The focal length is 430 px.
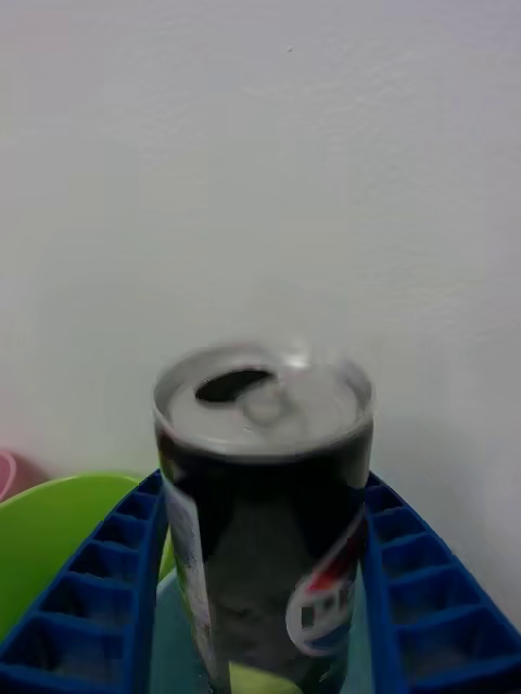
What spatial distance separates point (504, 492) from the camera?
0.205 m

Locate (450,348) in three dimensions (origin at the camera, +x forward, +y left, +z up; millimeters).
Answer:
(186, -85, 1)

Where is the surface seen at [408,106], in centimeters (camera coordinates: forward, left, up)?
(15.8, -5.7, 9.1)

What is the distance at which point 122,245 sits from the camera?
236mm

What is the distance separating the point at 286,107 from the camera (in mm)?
175

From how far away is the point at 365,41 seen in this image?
0.509 ft

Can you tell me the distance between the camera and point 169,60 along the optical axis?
18.5cm

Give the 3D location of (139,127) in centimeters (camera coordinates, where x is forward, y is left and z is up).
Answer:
(20.4, 5.6, 10.7)

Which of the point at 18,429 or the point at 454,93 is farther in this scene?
the point at 18,429

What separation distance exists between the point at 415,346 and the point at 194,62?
0.516 ft

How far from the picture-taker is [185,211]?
21.2 centimetres

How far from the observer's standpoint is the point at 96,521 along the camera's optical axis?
34.2 centimetres

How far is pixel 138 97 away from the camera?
0.198 m

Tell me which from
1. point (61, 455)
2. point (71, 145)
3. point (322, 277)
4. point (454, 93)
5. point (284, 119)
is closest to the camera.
point (454, 93)

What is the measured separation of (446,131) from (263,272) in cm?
9.5

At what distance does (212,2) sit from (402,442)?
0.703 ft

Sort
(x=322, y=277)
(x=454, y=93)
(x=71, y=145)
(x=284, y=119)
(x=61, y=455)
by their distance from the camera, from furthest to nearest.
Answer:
(x=61, y=455) > (x=71, y=145) > (x=322, y=277) > (x=284, y=119) > (x=454, y=93)

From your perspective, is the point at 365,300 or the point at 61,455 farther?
the point at 61,455

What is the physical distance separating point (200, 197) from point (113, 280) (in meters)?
0.078

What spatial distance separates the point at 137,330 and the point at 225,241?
0.086 m

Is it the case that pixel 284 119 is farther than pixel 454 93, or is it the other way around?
pixel 284 119

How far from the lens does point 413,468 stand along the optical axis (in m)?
0.220

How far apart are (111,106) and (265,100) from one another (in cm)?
8.1
